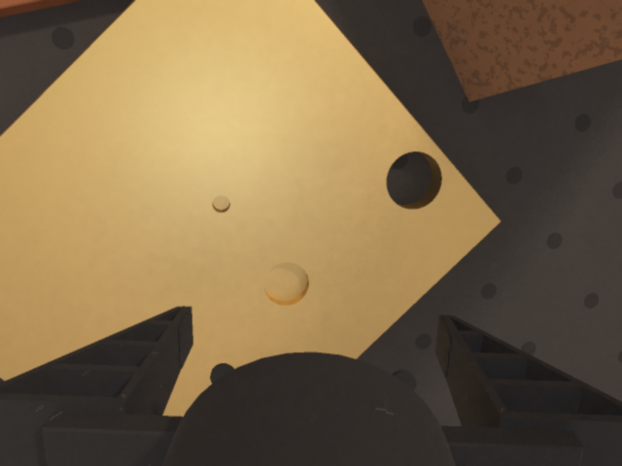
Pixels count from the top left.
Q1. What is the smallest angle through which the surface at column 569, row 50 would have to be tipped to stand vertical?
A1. approximately 22°

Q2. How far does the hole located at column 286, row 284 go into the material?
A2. approximately 0.6 cm

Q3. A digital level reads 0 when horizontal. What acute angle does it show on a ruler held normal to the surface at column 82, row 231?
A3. approximately 90°

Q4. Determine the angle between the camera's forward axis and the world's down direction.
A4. approximately 16°

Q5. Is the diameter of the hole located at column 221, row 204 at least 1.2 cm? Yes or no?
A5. no

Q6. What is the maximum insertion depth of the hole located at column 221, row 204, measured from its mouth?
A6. approximately 0.8 cm

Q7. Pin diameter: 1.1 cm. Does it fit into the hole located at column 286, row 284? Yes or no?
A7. yes

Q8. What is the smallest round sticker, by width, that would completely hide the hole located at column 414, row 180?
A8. approximately 2.7 cm

